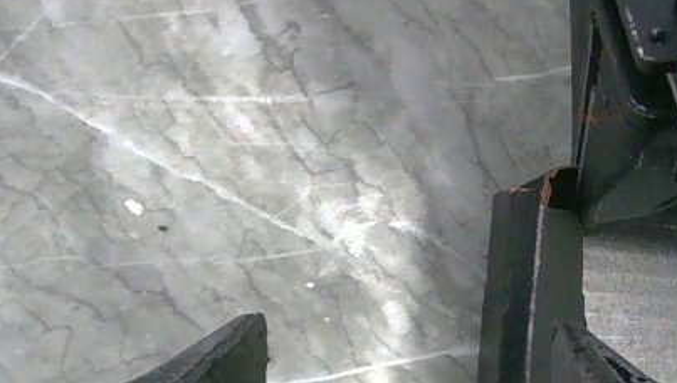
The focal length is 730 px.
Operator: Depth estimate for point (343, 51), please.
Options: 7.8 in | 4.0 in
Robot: 7.8 in
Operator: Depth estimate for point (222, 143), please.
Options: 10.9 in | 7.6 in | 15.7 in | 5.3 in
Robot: 7.6 in
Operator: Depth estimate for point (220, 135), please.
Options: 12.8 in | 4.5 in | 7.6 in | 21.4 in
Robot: 7.6 in
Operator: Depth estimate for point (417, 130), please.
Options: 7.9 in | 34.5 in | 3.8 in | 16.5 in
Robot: 7.9 in
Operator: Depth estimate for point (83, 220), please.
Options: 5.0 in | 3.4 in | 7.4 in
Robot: 7.4 in
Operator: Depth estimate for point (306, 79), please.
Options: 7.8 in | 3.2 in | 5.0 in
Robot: 7.8 in
